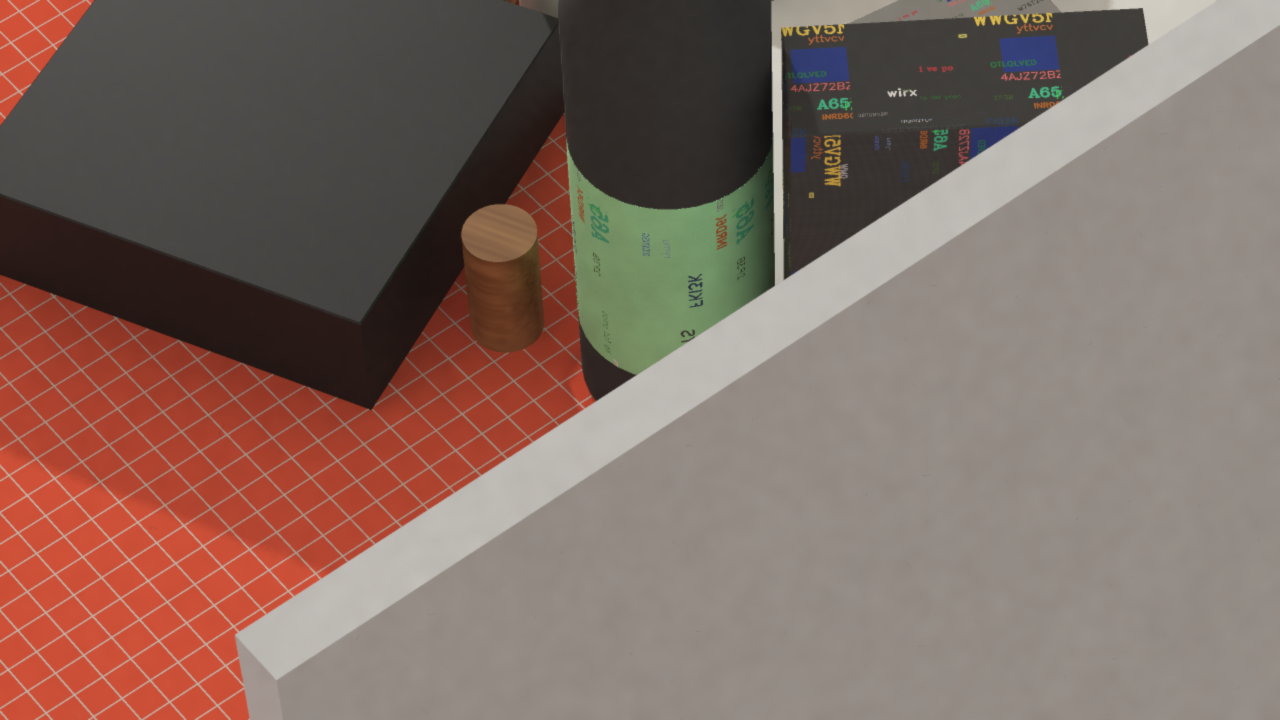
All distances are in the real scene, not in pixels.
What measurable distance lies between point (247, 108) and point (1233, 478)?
62.5 cm

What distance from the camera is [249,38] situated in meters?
2.036

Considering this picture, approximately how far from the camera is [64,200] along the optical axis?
1.977 m

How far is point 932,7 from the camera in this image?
2065mm

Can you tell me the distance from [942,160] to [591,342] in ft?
0.703

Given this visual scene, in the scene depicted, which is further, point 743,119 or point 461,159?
point 461,159

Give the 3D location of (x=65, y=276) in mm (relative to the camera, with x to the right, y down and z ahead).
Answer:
(-262, -38, 2007)

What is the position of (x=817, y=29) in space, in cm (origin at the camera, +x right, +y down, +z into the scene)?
(7.4, -13.7, 182.5)

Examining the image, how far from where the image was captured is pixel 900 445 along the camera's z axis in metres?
1.369

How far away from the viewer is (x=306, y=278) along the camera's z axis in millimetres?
1944

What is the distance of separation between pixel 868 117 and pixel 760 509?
483 mm

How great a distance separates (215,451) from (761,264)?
0.263 meters

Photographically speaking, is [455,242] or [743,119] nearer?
[743,119]

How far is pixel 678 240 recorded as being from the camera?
1.855m

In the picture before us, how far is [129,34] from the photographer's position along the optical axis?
204.0cm

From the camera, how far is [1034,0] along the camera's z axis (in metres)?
2.066
